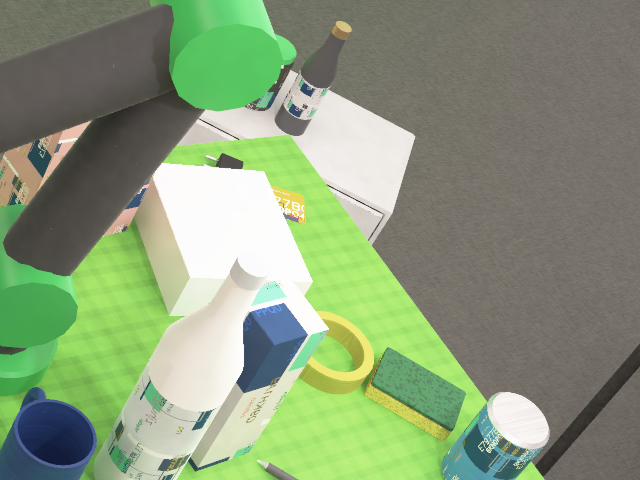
What's the camera depth reading for the box at (212, 231)? Answer in a sentence.
The distance from the camera to the box at (212, 231) is 158 cm.
camera distance: the spot at pixel (125, 367) less than the spot at pixel (360, 215)?
Yep.
For my depth test, please say which of the can at (498, 440) and the bottle at (183, 383) is the farther object. Answer in a sentence.
Between the can at (498, 440) and the bottle at (183, 383), the greater distance from the camera belongs to the can.
Estimate how far from the lens the spot at pixel (149, 462) is. Answer in a sentence.
From where the picture was taken, the spot at pixel (149, 462) is about 131 cm away.
Figure out whether the spot at pixel (231, 159) or the spot at pixel (407, 235) is nearer the camera. Answer in a sentence.
Between the spot at pixel (231, 159) and the spot at pixel (407, 235), the nearer to the camera turns out to be the spot at pixel (231, 159).
